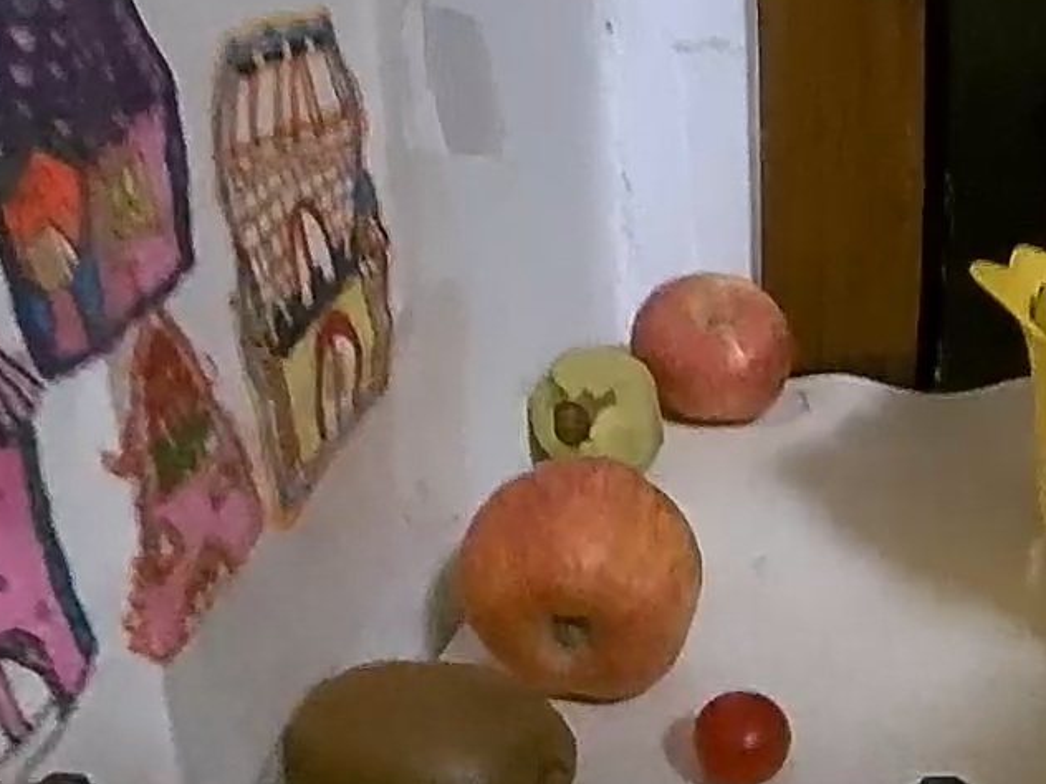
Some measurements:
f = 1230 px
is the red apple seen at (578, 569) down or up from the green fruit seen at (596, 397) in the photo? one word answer down
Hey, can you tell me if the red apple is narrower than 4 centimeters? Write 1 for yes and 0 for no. 0
